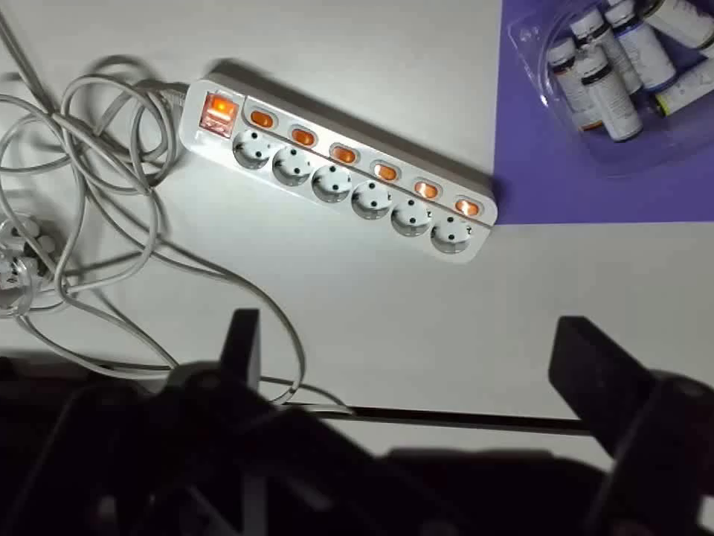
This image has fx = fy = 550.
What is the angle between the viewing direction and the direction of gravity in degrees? 29°
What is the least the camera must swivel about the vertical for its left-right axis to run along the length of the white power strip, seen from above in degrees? 23°
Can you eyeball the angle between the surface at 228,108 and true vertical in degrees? 89°
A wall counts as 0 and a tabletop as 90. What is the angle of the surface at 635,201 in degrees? 89°
